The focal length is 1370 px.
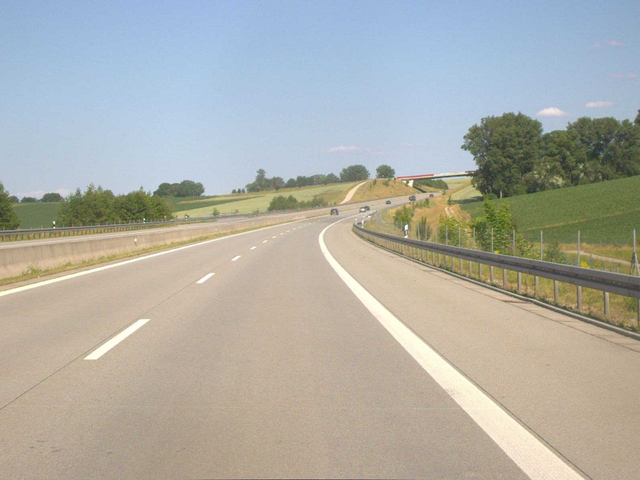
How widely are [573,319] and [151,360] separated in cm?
910

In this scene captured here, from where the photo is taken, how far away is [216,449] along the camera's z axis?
914 cm

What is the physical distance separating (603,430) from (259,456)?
9.15ft

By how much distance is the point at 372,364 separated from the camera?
1464 cm

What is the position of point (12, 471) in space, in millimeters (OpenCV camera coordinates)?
(-1851, 1385, 8230)

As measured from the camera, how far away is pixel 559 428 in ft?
33.5

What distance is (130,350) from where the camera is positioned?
621 inches

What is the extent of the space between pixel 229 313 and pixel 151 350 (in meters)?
6.03

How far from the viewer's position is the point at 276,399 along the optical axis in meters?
11.7

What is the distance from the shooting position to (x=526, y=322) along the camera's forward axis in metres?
20.5

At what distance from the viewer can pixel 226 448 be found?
29.9 feet

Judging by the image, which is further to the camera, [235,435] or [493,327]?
[493,327]

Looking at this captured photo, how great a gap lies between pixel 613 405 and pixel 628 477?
321cm

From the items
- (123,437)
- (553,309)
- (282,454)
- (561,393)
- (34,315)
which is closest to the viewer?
(282,454)

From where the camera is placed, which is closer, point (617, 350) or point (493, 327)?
point (617, 350)

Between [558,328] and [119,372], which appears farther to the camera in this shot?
[558,328]

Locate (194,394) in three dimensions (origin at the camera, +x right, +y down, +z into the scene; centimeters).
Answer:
(-111, 136, 1216)

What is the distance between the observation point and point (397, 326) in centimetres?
1968

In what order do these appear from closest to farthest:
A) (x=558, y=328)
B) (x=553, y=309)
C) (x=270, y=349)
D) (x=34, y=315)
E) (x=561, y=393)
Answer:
1. (x=561, y=393)
2. (x=270, y=349)
3. (x=558, y=328)
4. (x=34, y=315)
5. (x=553, y=309)

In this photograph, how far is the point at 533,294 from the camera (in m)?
27.9

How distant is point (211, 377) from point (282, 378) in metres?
0.69

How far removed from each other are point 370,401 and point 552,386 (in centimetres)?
203

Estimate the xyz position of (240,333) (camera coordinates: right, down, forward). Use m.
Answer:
(-1.06, 1.24, 18.29)
